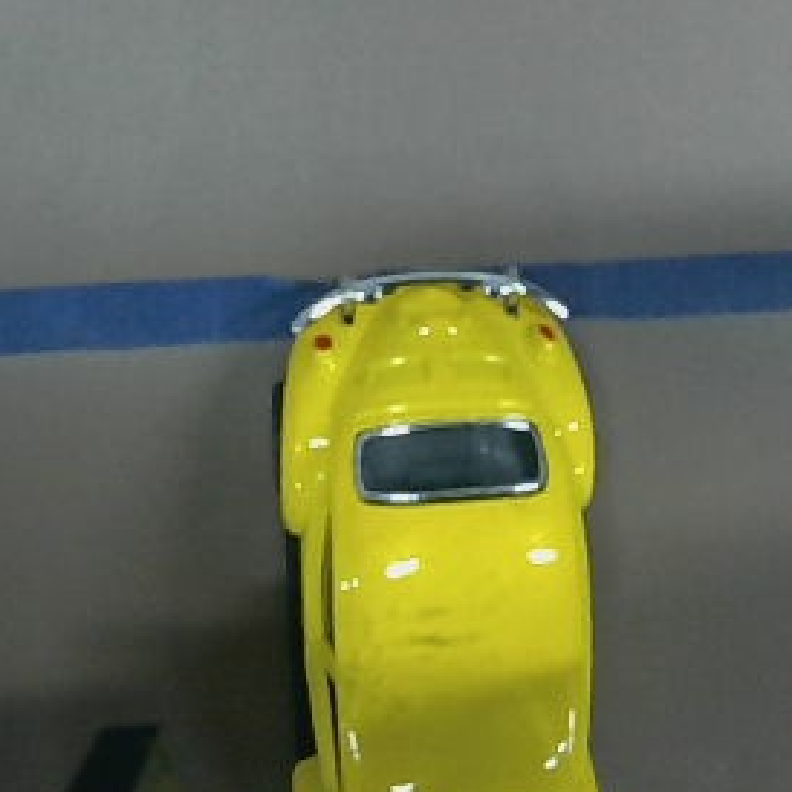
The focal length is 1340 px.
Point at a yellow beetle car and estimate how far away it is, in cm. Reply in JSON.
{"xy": [435, 411], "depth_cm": 17.4}
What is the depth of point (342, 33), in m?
0.199
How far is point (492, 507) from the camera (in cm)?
17.1
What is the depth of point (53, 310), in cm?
19.9
